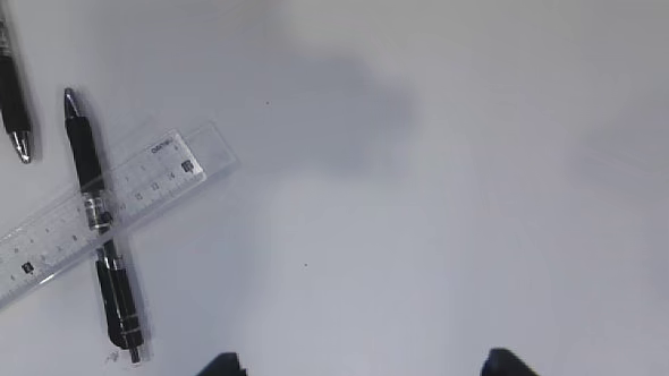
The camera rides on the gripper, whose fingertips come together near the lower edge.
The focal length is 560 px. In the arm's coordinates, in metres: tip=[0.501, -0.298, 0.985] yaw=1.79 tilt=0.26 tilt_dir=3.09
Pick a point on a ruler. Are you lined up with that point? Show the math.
Ruler: pixel (53, 240)
Going straight down, the gripper lands at: (328, 235)
Gap right in the image ~ -0.142 m
Gap up in the image ~ 0.000 m
Image right, in the arm's axes = (cos(yaw), sin(yaw)) = (cos(1.79), sin(1.79)) = (-0.217, 0.976)
Image up, in the arm's axes = (-sin(yaw), cos(yaw)) = (-0.976, -0.217)
Move = gap right * image right + gap up * image up = -0.142 * (-0.217, 0.976) + 0.000 * (-0.976, -0.217) = (0.031, -0.139) m
Goal = tip + move = (0.501, -0.298) + (0.031, -0.139) = (0.532, -0.437) m
Length of the move = sqrt(0.031**2 + (-0.139)**2) = 0.142 m
Lined up (within 0.02 m)? 0.142 >= 0.02, so no
